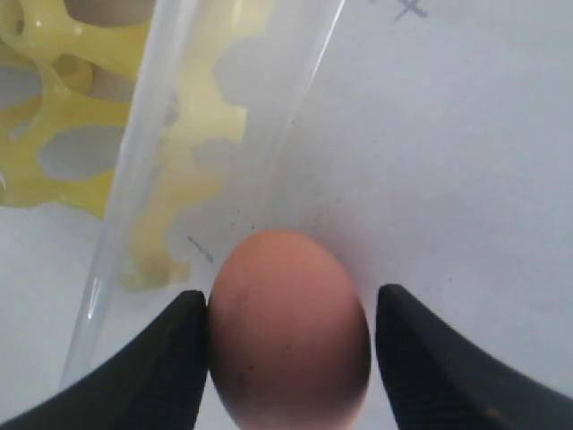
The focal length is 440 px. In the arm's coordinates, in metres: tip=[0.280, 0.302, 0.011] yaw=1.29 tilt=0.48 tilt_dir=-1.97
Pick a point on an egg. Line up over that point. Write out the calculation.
Egg: pixel (288, 327)
Spot straight below the gripper: (290, 321)
Offset right in the picture ≈ 0.007 m
Offset up in the picture ≈ 0.010 m
Picture right, in the arm's axes = (cos(yaw), sin(yaw)) = (cos(1.29), sin(1.29)) = (0.277, 0.961)
Picture up, in the arm's axes = (-sin(yaw), cos(yaw)) = (-0.961, 0.277)
Move = offset right × picture right + offset up × picture up = 0.007 × (0.277, 0.961) + 0.010 × (-0.961, 0.277) = (-0.008, 0.009) m
Goal = tip + move = (0.280, 0.302) + (-0.008, 0.009) = (0.272, 0.311) m
Length of the move = √((-0.008)² + 0.009²) = 0.012 m
Lined up to begin with (within 0.02 m)? 0.012 < 0.02, so yes
